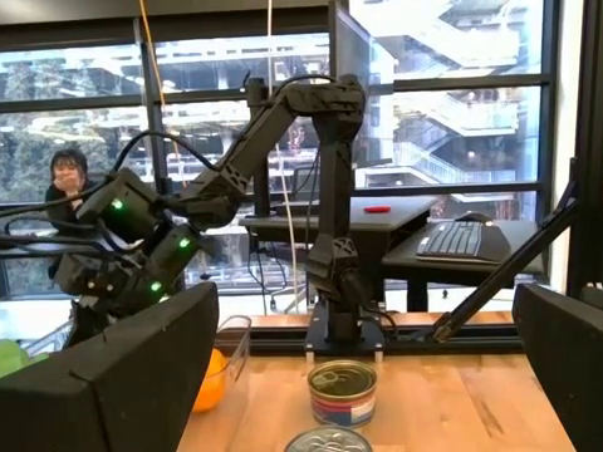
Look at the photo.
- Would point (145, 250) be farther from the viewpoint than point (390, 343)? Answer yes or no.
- No.
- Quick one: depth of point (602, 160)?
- Approx. 60.8 centimetres.
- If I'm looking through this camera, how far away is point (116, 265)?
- Approx. 44.6 centimetres.
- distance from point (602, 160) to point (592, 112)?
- Approx. 7.6 centimetres.
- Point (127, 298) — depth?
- Approx. 45.2 centimetres.
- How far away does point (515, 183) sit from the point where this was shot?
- Approx. 278.6 centimetres.
